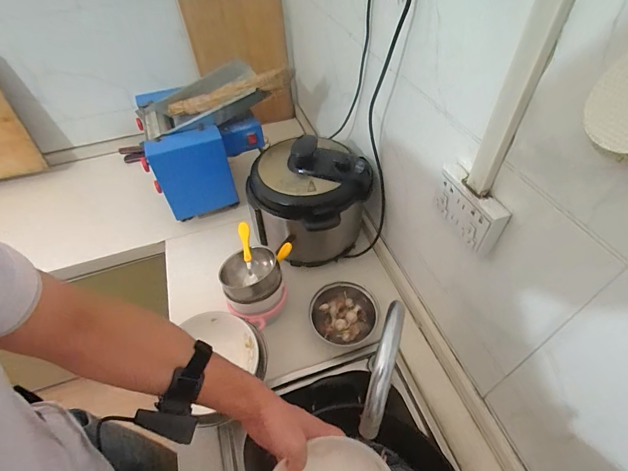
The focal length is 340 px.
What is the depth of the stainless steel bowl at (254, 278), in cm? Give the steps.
Endpoints: (220, 283), (279, 263)
Physical size: about 12.5 cm
Size in the image = sqrt((279 - 220)^2 + (283 - 263)^2) = 62 px
Distance = focal length * physical size / size in the image = 340 * 12.5 / 62 = 68.5 cm
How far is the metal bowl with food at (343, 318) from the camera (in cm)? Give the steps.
Endpoints: (309, 314), (378, 314)
Physical size: about 15.3 cm
Size in the image = 378 - 309 = 69 px
Distance = focal length * physical size / size in the image = 340 * 15.3 / 69 = 75.4 cm
